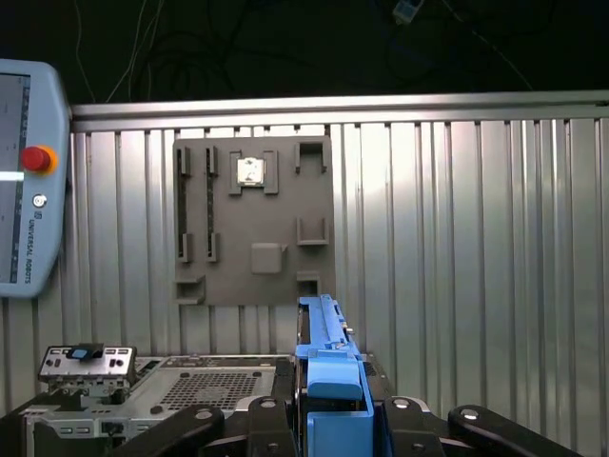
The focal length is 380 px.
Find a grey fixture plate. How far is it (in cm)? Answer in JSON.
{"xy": [252, 224], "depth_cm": 48.5}
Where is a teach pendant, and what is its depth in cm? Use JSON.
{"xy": [29, 182], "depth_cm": 45.8}
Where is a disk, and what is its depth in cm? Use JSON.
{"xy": [326, 367], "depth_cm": 13.0}
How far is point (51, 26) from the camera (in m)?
1.328
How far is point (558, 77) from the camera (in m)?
1.323
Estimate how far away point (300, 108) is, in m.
0.492
